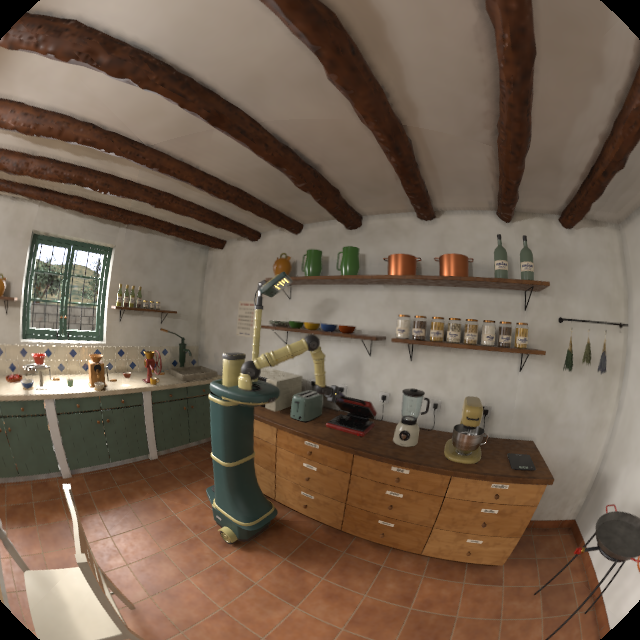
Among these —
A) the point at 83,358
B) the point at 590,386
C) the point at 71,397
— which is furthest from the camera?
the point at 83,358

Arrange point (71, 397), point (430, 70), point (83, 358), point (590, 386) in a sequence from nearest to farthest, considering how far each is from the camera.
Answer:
point (430, 70) < point (590, 386) < point (71, 397) < point (83, 358)

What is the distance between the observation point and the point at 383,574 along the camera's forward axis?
105.5 cm

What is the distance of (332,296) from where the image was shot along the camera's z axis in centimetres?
225.4

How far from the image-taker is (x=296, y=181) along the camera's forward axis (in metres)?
1.430

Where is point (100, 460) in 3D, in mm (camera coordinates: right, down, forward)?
(-2098, 1343, 1542)

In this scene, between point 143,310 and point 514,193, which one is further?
point 143,310

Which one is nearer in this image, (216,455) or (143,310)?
(216,455)

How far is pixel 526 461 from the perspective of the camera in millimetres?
1022

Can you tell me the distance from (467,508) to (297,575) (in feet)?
3.740

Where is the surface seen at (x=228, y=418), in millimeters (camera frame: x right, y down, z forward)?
(-536, 577, 1362)

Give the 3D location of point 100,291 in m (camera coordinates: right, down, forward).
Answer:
(-2.513, -0.326, 2.167)

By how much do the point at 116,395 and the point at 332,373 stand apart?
2067 millimetres

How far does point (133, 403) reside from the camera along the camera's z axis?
194.4cm

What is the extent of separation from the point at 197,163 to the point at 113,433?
2444 mm

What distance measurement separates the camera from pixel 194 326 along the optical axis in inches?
126.51

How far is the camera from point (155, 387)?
2.138 m

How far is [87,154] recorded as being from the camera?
92.4cm

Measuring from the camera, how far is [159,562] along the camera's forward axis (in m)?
0.873

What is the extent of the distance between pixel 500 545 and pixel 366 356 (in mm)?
1808

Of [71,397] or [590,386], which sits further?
[71,397]

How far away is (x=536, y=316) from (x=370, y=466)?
61.11 inches

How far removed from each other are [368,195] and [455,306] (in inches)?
41.22
